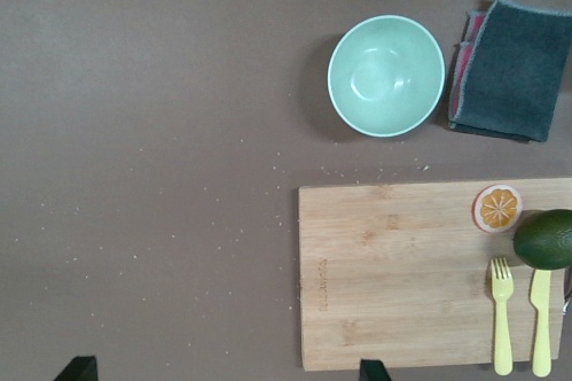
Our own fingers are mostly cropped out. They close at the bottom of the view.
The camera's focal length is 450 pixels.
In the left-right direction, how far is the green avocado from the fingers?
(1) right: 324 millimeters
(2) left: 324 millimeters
1

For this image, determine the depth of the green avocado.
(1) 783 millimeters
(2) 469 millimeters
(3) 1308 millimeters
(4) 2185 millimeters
2

